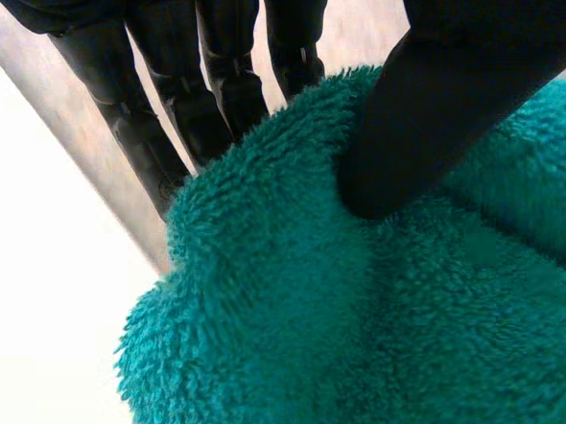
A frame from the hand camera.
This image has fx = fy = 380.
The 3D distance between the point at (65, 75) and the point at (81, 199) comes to 8.2 in.
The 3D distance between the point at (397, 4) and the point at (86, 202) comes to 20.8 in.
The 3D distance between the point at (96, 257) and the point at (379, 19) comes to 20.3 in.
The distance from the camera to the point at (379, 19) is 21.1 in.
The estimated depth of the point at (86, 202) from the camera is 21.5 in.
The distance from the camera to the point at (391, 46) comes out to 20.9 in.
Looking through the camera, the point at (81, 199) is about 21.5 in away.
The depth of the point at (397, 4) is 21.1 in.
